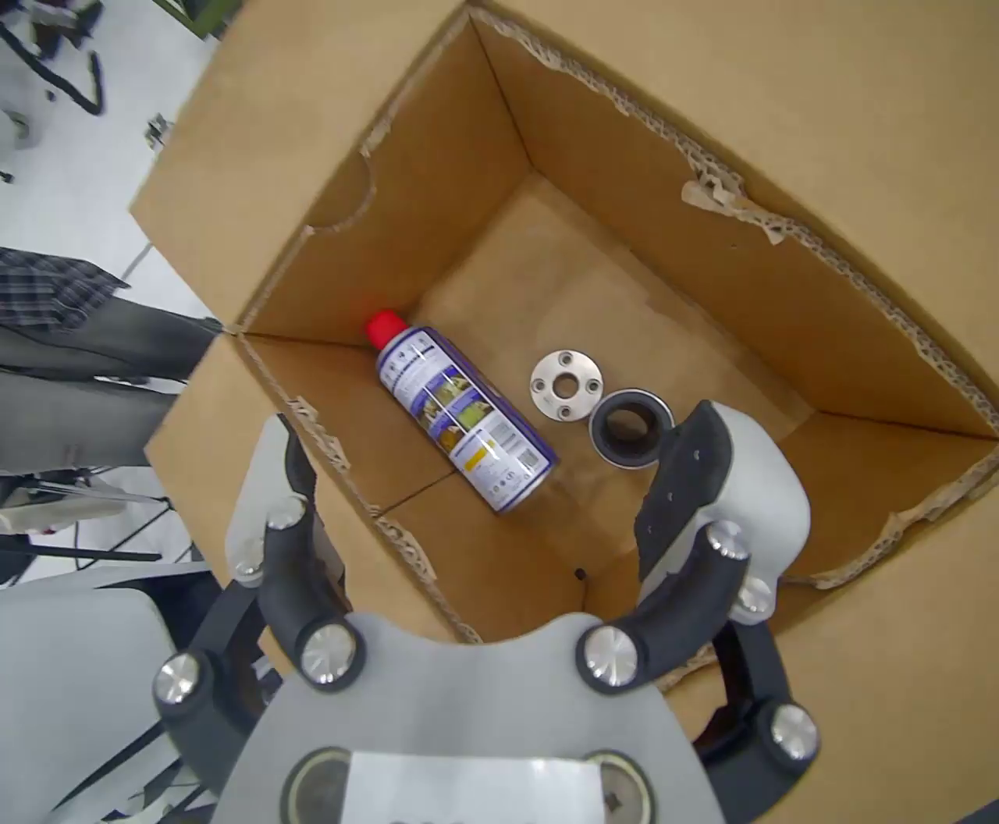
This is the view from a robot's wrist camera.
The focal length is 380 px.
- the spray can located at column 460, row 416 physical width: 6 cm
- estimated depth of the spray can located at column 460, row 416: 28 cm
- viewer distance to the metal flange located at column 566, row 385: 30 cm
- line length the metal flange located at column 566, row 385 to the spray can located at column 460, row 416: 9 cm
